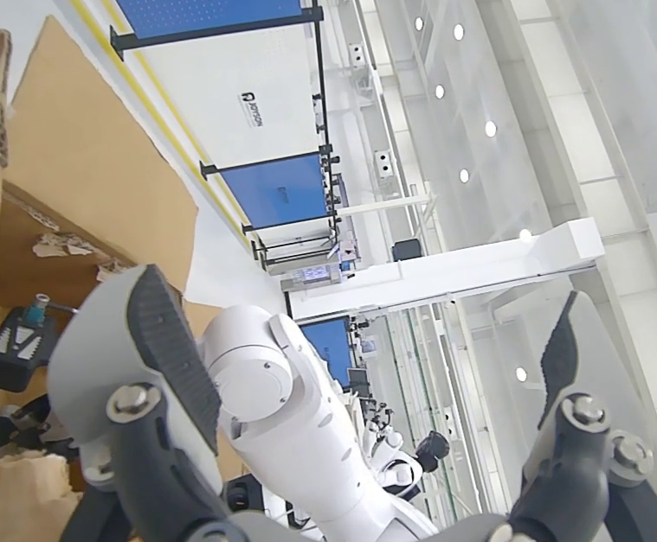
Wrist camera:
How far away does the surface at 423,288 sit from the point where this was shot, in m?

5.84

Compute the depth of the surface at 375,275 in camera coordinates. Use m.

6.02

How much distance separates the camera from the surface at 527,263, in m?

5.45

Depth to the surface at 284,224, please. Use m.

4.74

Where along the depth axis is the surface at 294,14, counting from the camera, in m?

2.33

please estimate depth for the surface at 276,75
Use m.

2.74

